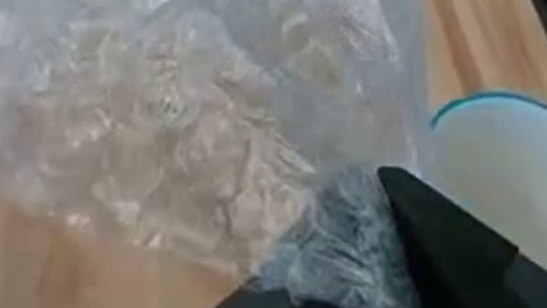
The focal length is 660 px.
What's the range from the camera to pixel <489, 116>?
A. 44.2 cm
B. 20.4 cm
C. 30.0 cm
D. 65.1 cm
B

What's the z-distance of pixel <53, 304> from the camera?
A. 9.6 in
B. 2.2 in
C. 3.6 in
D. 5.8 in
A

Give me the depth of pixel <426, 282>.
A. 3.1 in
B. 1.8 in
A

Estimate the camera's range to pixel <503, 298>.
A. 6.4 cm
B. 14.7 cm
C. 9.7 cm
A

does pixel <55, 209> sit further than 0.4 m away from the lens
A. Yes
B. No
B

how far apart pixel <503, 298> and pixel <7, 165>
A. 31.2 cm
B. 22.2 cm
B

